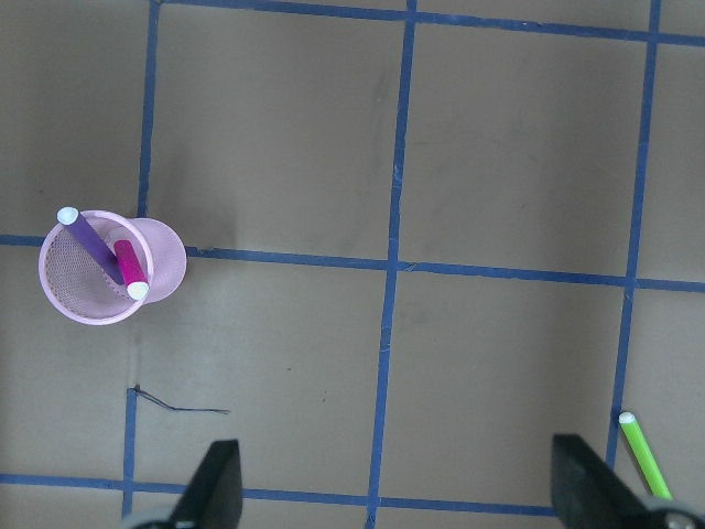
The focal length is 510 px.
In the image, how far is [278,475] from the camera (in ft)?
1.69

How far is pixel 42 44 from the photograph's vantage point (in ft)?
1.59

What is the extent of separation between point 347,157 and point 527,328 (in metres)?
0.25

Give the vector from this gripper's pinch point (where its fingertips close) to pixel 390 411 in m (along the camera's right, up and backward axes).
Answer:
(0.024, -0.090, -0.353)

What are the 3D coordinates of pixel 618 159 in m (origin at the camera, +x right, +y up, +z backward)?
(0.258, 0.103, -0.501)

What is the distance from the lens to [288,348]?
507 mm

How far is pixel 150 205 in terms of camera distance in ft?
1.63

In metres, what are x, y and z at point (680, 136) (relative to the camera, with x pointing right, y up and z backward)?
(0.320, 0.126, -0.501)

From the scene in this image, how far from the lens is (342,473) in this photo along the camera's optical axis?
1.693 ft

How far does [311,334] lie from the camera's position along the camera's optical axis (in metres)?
0.51

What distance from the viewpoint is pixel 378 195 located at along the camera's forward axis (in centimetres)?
49.9

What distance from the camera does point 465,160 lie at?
1.636 ft

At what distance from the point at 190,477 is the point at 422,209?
0.35m

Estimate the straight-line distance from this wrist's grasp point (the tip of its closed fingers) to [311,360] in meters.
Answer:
0.35

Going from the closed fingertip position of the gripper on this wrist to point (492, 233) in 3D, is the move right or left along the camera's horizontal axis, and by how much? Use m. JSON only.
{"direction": "right", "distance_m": 0.124}

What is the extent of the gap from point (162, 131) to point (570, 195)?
40.0cm

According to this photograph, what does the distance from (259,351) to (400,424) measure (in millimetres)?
159

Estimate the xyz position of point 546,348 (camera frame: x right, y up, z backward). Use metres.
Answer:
(0.192, -0.084, -0.512)

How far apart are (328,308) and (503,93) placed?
0.27 m

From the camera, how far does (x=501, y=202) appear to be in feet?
1.65

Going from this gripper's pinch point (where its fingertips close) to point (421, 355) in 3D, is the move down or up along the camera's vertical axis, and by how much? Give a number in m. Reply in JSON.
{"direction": "down", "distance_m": 0.033}

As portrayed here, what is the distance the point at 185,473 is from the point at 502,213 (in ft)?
1.34
